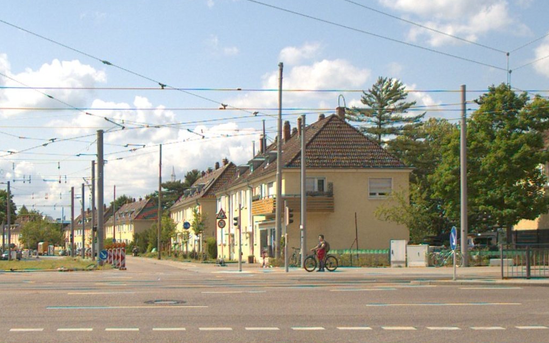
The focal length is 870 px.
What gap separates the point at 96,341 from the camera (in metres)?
11.4

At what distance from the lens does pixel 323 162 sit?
6063 cm

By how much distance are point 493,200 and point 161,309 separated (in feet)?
115

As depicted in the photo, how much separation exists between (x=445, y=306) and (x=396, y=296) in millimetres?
1895

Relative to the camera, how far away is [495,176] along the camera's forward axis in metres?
48.1

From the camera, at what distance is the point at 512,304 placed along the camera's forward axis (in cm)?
1670

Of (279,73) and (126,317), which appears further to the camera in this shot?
(279,73)

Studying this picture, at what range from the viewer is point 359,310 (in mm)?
15581

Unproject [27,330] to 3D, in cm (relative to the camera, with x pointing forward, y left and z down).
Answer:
(1239, 361, 222)

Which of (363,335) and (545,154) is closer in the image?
(363,335)

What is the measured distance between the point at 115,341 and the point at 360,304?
633 cm

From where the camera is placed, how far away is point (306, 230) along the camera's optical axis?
2354 inches

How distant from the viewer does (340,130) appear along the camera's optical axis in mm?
63038

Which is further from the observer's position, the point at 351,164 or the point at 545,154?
the point at 351,164

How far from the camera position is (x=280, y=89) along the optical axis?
181 feet

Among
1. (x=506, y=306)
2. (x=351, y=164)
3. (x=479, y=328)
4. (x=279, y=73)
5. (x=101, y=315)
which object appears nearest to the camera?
(x=479, y=328)

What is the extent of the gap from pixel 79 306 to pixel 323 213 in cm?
4483

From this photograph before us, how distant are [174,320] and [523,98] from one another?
35480 mm

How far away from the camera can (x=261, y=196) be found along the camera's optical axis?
67.3 metres

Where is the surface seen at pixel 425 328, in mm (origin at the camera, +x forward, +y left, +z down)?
(13287, -2268, 2256)

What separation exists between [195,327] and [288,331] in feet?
4.72

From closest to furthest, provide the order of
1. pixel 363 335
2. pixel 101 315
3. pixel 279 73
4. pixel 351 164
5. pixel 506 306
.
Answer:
pixel 363 335 < pixel 101 315 < pixel 506 306 < pixel 279 73 < pixel 351 164

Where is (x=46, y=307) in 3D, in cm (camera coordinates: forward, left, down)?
(1580, 424, 240)
